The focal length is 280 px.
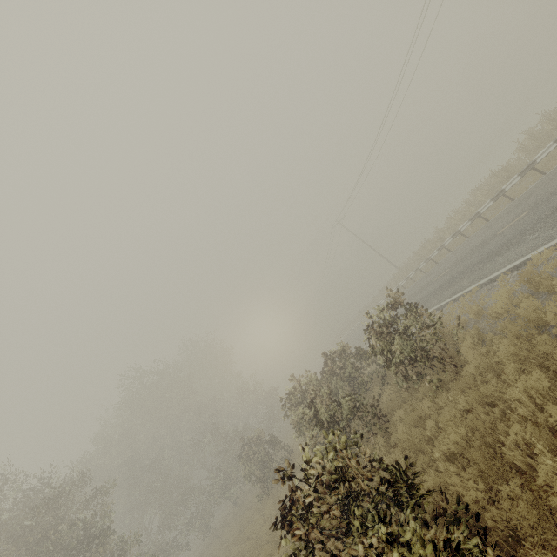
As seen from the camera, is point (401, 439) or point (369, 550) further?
point (401, 439)

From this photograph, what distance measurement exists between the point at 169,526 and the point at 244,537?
477 inches

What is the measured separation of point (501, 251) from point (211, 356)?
34.3 meters

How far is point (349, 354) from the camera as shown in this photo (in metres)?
13.8

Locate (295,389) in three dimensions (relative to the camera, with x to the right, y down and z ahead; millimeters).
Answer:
(829, 5422, 13609)

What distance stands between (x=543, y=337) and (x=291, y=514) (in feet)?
19.3

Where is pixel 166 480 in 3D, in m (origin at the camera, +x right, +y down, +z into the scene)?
(-9.51, 17.20, 23.67)

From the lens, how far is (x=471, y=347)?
7.83m

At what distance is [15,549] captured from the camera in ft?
36.5

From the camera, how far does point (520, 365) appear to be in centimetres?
552

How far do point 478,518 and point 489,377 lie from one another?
3633 millimetres

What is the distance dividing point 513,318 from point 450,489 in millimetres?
5076

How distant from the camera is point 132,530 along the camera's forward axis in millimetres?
24844

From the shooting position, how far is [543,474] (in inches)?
153

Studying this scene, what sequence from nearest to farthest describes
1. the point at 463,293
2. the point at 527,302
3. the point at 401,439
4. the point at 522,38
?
the point at 527,302
the point at 401,439
the point at 463,293
the point at 522,38

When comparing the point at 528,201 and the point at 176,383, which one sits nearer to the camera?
the point at 528,201

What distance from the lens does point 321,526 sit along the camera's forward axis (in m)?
4.23

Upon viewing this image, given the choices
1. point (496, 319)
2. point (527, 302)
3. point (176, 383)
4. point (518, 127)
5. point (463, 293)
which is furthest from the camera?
point (518, 127)

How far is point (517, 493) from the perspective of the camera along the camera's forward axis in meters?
4.00

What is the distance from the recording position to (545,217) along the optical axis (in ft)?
31.5

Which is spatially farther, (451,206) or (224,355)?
(451,206)
